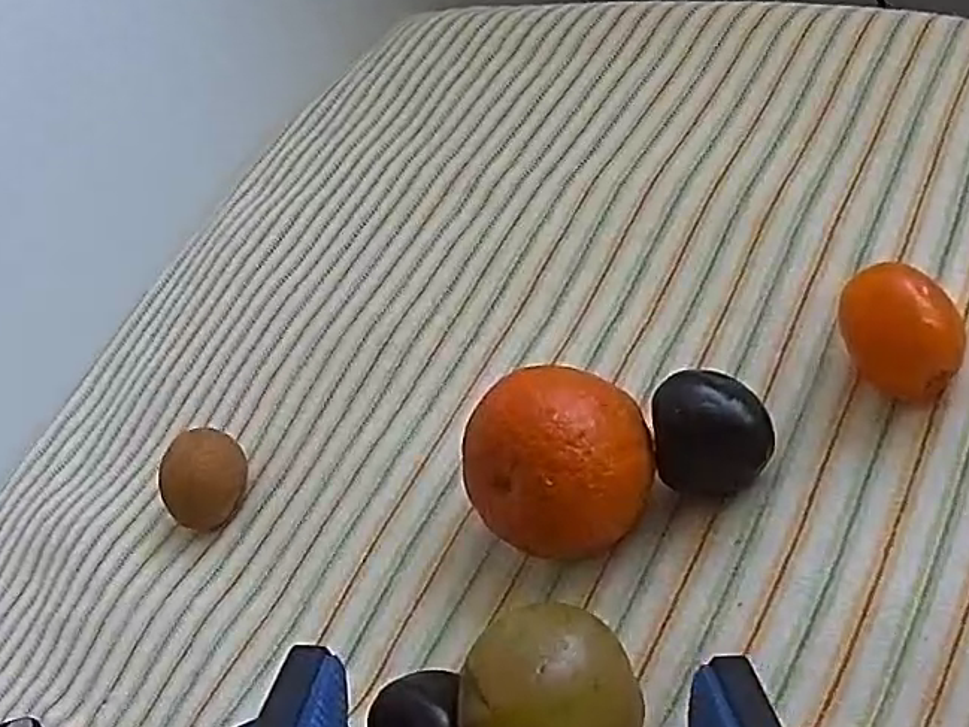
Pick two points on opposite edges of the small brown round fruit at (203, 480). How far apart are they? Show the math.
Actual size ≈ 2.8 cm
Edge pixels: (203, 429), (203, 530)
Apparent size = 530 - 429 = 101 px
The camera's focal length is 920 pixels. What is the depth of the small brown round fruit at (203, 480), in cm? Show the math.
Depth = focal length · actual size / apparent size = 920 · 2.8 / 101 = 25.5 cm
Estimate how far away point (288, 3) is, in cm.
35.7
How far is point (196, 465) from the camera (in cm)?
23.9
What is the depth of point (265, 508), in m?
0.24
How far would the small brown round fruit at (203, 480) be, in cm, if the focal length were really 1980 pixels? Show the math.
Depth = focal length · actual size / apparent size = 1980 · 2.8 / 101 = 54.9 cm
